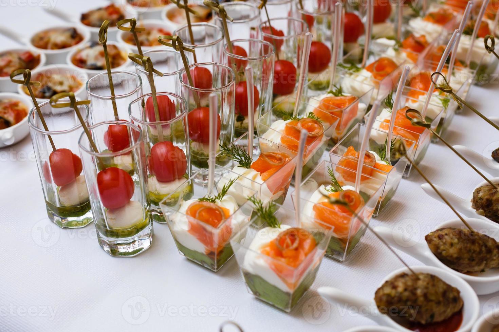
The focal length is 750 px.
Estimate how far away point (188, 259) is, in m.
0.509
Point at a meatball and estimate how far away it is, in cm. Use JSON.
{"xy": [418, 298], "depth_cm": 43.9}
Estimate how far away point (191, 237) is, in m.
0.482
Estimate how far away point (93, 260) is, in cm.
50.8
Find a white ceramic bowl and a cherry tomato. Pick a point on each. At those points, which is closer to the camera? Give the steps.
White ceramic bowl: pixel (61, 71), depth ≈ 68.1 cm
Cherry tomato: pixel (114, 187), depth ≈ 47.5 cm
Depths: 47.5 < 68.1
Answer: cherry tomato
